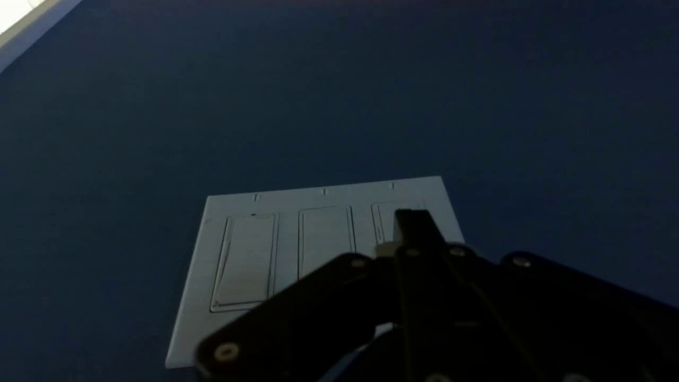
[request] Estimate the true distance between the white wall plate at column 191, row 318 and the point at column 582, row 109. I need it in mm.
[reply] 321 mm
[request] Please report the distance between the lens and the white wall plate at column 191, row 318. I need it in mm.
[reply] 203 mm
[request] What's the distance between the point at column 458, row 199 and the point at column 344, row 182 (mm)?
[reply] 76 mm
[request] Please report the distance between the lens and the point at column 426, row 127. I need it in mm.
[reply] 309 mm
